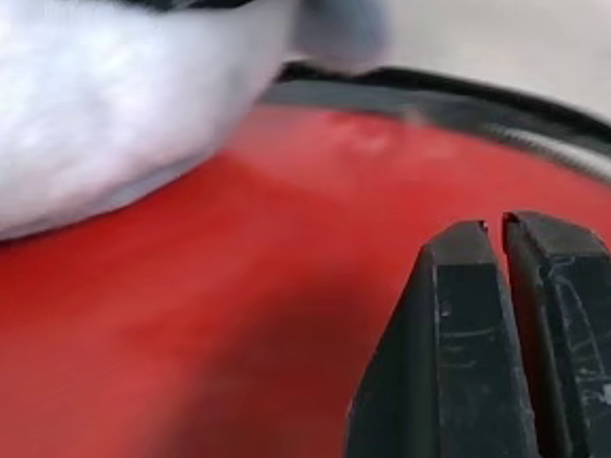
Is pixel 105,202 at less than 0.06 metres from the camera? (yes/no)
No.
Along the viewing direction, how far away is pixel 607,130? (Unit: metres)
0.189 metres.
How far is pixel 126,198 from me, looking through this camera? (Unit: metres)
Roughly 0.152 metres from the viewpoint.
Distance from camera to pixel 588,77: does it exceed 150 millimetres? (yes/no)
Yes.
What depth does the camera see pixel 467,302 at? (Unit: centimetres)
Its depth is about 7.4 centimetres.
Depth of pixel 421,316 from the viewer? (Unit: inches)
Estimated at 2.9 inches.
